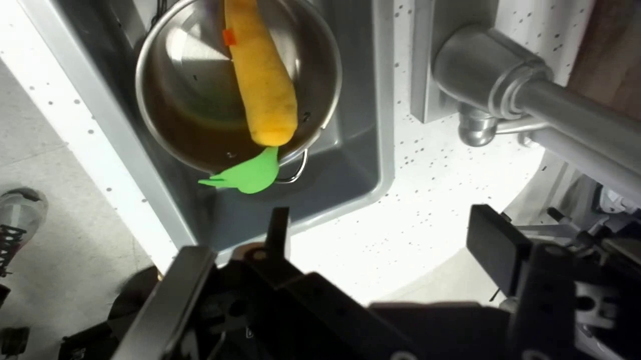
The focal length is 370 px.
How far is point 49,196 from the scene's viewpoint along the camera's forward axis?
0.82m

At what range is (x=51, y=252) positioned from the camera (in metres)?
0.90

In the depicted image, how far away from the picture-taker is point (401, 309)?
0.310 ft

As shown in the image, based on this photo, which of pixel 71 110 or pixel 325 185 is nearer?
pixel 71 110

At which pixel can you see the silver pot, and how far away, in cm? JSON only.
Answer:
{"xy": [193, 79], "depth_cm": 25.9}

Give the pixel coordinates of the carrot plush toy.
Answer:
(265, 85)

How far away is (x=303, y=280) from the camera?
0.09 metres

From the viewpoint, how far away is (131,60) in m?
0.23

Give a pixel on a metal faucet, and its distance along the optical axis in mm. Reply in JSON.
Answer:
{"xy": [481, 85], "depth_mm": 245}

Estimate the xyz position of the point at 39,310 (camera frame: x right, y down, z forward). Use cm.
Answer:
(-76.2, 35.3, 99.5)

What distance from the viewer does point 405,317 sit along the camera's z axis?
91 millimetres

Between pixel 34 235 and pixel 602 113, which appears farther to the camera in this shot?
pixel 34 235

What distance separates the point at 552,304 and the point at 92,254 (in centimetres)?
108.7

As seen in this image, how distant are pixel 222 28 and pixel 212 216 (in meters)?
0.16

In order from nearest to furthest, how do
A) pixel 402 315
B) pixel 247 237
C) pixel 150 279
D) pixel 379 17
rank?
1. pixel 402 315
2. pixel 379 17
3. pixel 247 237
4. pixel 150 279

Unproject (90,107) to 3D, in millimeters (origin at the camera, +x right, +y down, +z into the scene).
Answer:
(-127, -41, 204)

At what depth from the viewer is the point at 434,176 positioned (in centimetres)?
36.9

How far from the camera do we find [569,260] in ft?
0.38

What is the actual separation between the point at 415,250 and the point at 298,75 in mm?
259

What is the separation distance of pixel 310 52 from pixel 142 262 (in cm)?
96.0
